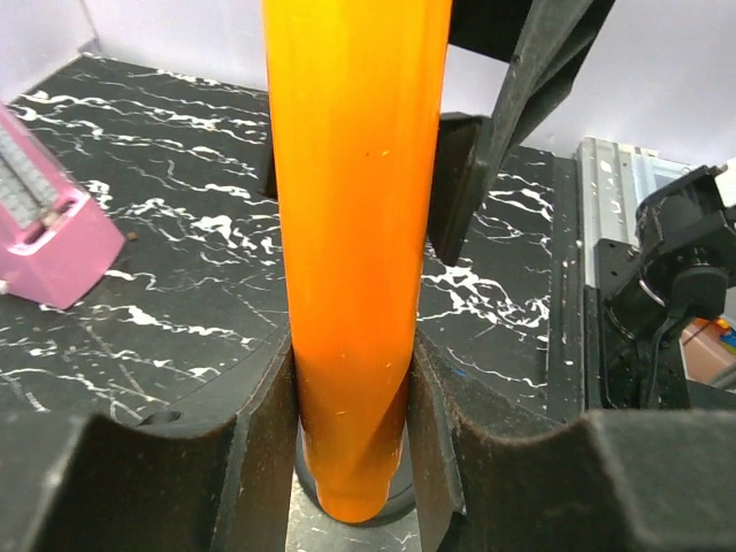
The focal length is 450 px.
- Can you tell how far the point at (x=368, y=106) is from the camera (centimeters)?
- ~7.5 centimeters
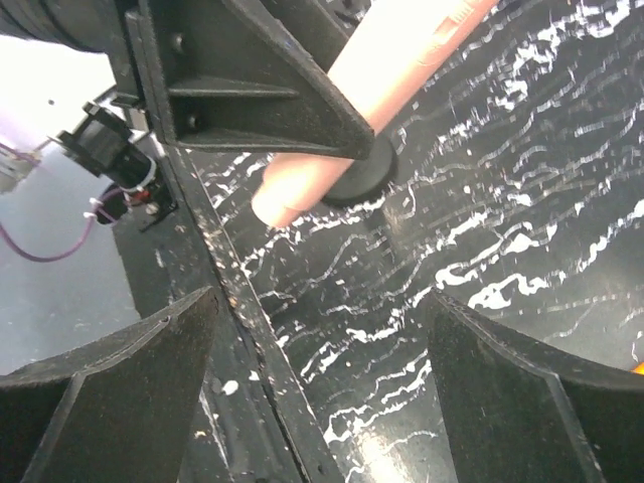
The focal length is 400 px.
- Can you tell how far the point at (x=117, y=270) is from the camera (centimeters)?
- ~55.9 centimeters
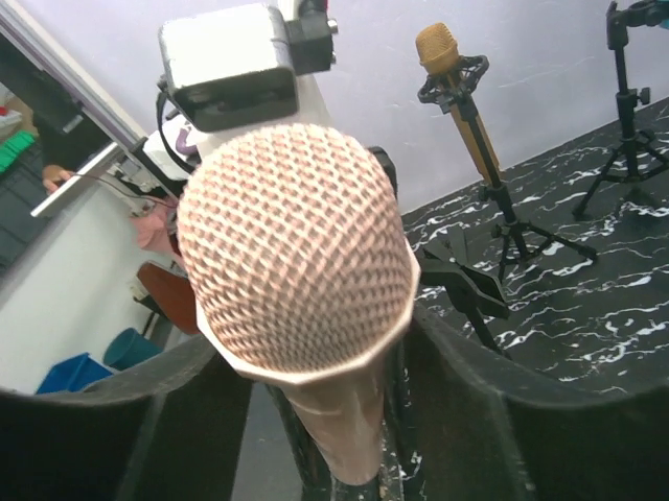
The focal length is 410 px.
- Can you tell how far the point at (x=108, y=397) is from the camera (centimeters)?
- ~6.1 centimeters
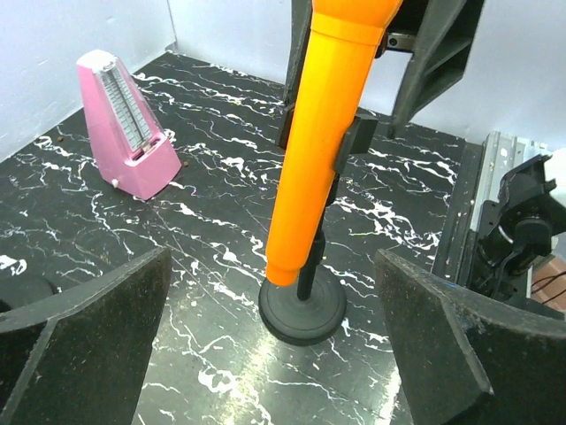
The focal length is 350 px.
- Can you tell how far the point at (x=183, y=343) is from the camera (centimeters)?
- ~40.4 centimeters
